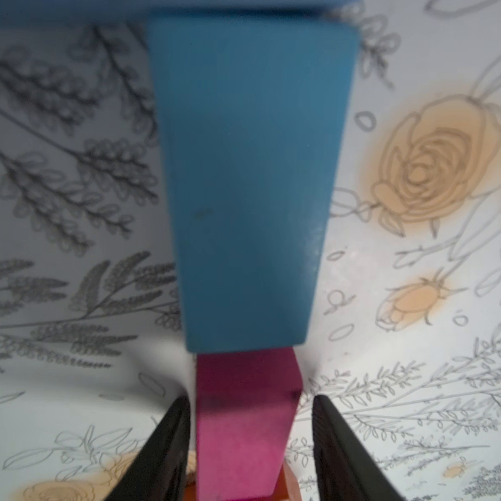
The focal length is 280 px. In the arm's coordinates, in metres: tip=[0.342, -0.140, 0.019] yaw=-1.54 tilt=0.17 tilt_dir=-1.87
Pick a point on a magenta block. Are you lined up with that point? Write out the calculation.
Magenta block: at (244, 421)
Spot straight below the gripper: (247, 407)
Gap right in the image: about -0.003 m
Gap up in the image: about 0.015 m (as if seen from straight overhead; perspective puts the point's pixel below the landing spot)
Image right, in the arm's axes = (cos(yaw), sin(yaw)) = (cos(-1.54), sin(-1.54)) = (0.031, -1.000)
Image up, in the arm's axes = (-sin(yaw), cos(yaw)) = (1.000, 0.031)
Move = gap right * image right + gap up * image up = -0.003 * (0.031, -1.000) + 0.015 * (1.000, 0.031) = (0.015, 0.003) m
Target = tip + move = (0.342, -0.140) + (0.015, 0.003) = (0.357, -0.137) m
Length of the move = sqrt(0.015^2 + 0.003^2) = 0.015 m
Lined up (within 0.02 m)? 0.015 < 0.02, so yes
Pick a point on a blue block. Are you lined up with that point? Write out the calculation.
Blue block: at (250, 181)
Spot straight below the gripper: (247, 407)
Gap right in the image: about -0.002 m
Gap up in the image: about 0.078 m
Image right, in the arm's axes = (cos(yaw), sin(yaw)) = (cos(-1.54), sin(-1.54)) = (0.031, -1.000)
Image up, in the arm's axes = (-sin(yaw), cos(yaw)) = (1.000, 0.031)
Move = gap right * image right + gap up * image up = -0.002 * (0.031, -1.000) + 0.078 * (1.000, 0.031) = (0.078, 0.004) m
Target = tip + move = (0.342, -0.140) + (0.078, 0.004) = (0.420, -0.136) m
Length of the move = sqrt(0.078^2 + 0.004^2) = 0.078 m
Lined up (within 0.02 m)? 0.078 >= 0.02, so no
